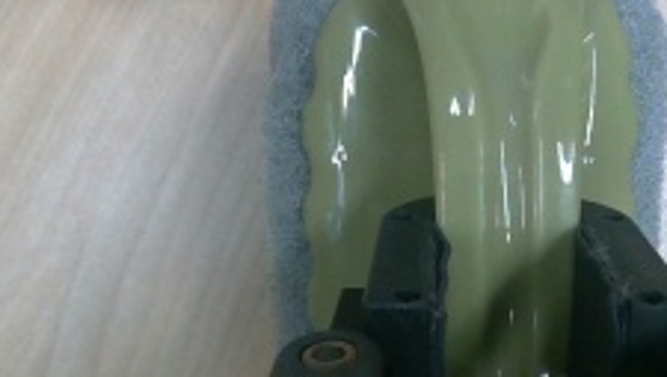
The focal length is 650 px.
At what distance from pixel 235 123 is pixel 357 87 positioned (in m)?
0.089

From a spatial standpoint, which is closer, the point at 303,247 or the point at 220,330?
the point at 303,247

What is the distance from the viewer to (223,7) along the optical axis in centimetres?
19.5

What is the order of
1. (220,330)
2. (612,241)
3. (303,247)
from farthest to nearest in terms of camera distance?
(220,330)
(303,247)
(612,241)

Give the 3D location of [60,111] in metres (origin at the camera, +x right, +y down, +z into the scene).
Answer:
(-0.077, -0.022, 0.203)

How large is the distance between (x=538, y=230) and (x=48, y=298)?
163 millimetres

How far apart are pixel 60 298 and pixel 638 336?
177 mm

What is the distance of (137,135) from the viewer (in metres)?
0.200

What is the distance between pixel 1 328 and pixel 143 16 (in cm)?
10.2

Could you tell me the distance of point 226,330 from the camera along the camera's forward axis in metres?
0.197

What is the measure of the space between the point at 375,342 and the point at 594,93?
62 mm

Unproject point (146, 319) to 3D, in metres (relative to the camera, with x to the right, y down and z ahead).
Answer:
(-0.054, 0.039, 0.200)

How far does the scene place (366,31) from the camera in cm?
10.9

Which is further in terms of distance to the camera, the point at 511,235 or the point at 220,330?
the point at 220,330

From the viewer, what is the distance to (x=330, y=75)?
115 mm

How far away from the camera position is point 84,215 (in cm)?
20.3

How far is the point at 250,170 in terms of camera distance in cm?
19.5

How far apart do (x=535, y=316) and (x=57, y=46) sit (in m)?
0.166

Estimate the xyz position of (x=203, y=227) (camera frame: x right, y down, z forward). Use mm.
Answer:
(-37, 12, 197)

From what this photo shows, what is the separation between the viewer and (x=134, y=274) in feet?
0.659

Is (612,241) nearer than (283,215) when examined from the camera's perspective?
Yes

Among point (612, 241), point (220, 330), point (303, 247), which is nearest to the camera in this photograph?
point (612, 241)

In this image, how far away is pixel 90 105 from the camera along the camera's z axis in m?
0.202
